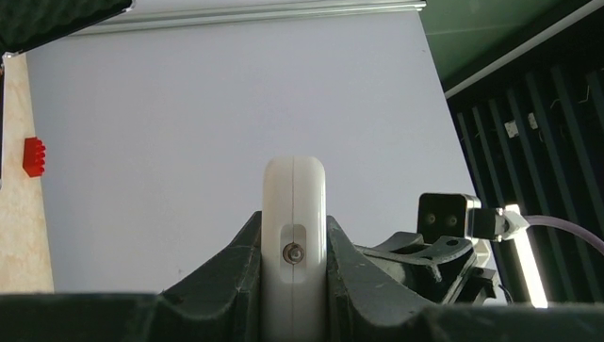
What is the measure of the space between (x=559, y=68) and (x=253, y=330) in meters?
2.454

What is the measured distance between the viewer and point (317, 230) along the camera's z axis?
0.106 meters

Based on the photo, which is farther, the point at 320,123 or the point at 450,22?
the point at 450,22

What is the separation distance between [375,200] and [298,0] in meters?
0.512

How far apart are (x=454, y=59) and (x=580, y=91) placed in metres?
0.638

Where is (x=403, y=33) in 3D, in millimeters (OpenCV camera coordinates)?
(264, -357, 1060)

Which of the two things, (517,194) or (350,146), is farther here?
(517,194)

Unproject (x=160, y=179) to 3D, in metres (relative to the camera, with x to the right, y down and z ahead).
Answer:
(-0.294, 0.018, 0.839)

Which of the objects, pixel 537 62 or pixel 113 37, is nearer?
pixel 113 37

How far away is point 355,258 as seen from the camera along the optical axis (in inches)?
4.07

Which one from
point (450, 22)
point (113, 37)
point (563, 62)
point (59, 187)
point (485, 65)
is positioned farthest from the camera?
point (485, 65)

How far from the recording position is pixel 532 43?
6.504 ft

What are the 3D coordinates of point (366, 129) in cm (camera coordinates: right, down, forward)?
(15.2, -9.9, 97.5)

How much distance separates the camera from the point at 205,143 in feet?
2.880

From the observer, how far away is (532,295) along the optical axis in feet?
7.768

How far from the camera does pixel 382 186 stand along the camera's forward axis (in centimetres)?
95.5

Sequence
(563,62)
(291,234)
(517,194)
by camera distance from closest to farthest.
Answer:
1. (291,234)
2. (563,62)
3. (517,194)

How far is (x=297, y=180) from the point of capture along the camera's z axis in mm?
109

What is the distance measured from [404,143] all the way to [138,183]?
2.012ft

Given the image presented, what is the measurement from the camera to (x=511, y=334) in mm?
34

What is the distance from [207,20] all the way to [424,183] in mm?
635

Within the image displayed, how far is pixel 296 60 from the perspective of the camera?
0.970 metres

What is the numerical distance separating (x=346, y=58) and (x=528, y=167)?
179.7cm
